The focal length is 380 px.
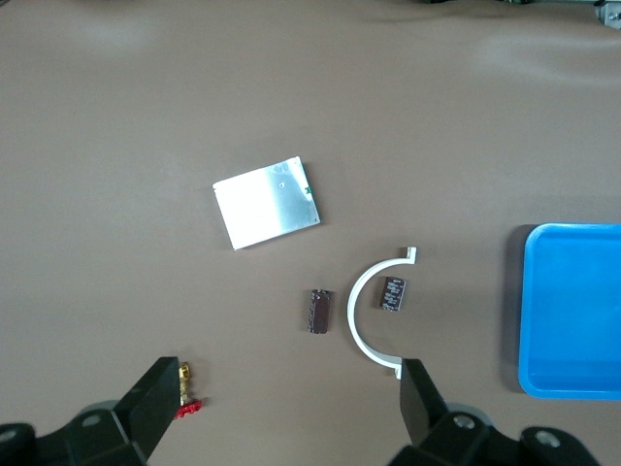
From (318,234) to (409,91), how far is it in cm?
25.7

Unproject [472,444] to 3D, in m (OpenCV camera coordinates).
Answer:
(0.040, 0.053, 0.095)

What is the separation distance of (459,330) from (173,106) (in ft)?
1.828

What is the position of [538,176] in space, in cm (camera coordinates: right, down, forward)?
(34.6, -9.4, 57.5)

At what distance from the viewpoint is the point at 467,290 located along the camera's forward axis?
581 millimetres

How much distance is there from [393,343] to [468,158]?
0.306m

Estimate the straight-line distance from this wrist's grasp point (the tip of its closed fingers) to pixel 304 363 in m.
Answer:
0.440

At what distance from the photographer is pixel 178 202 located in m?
0.570

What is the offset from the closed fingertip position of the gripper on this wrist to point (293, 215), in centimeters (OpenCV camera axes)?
(-1.8, -9.4, 37.3)

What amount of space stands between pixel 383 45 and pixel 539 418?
0.630 m

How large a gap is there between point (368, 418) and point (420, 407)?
0.524 m

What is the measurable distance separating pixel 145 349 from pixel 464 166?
0.567 m

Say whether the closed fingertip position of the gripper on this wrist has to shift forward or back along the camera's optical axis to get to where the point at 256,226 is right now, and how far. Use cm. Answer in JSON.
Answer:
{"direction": "forward", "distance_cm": 37.4}

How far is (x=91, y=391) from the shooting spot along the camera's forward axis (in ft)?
1.903

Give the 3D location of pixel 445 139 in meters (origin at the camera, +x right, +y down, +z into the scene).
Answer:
(0.202, -0.149, 0.571)

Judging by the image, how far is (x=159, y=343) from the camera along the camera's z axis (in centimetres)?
57.9

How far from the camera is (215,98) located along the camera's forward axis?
0.564 metres

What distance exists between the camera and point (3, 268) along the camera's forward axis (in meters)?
0.571

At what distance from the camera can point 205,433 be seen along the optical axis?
0.586 m

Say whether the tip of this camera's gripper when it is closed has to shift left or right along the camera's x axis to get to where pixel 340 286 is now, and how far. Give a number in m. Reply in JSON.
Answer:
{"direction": "right", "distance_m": 0.051}

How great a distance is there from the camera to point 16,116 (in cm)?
56.2

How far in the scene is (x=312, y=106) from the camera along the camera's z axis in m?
0.567
